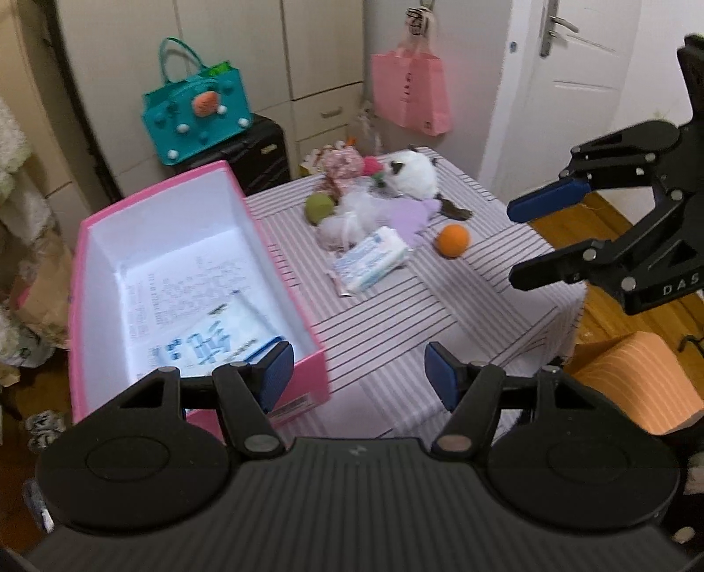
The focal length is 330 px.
Judging by eye, the spot at pixel (361,513) is 3.8 cm from the camera.
Judging by eye, the spot at pixel (289,364) is 13.4 cm from the camera.
The spot at pixel (255,306) has a depth from the camera of 34.5 cm.
Measured in 3D, the distance from the spot at pixel (361,513) to the spot at pixel (289,364) is 10.0 cm.
For the spot at pixel (407,75) versus the spot at pixel (322,374), closer to the camera is the spot at pixel (322,374).
The camera sees the spot at pixel (297,188) at a depth of 48.8 cm.
The scene depth at the spot at pixel (357,53) is 108.9 cm.
